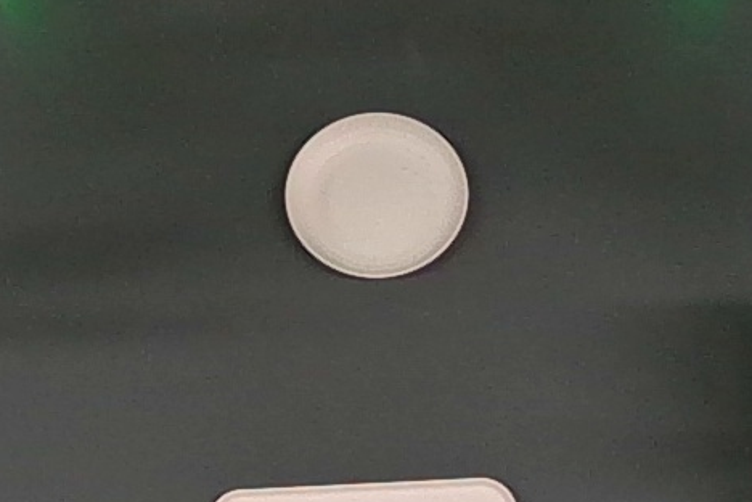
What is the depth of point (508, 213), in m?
1.146
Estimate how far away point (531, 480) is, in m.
1.040
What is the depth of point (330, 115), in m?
1.190
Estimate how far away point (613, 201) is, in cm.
114.4
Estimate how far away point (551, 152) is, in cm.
116.7
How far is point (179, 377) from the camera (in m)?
1.097
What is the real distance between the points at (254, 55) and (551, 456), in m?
0.564
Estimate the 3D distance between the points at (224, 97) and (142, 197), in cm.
15.3
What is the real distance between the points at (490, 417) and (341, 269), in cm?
22.0
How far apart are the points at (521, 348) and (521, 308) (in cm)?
4.5
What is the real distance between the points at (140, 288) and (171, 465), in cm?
19.7
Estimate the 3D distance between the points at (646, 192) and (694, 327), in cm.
16.0
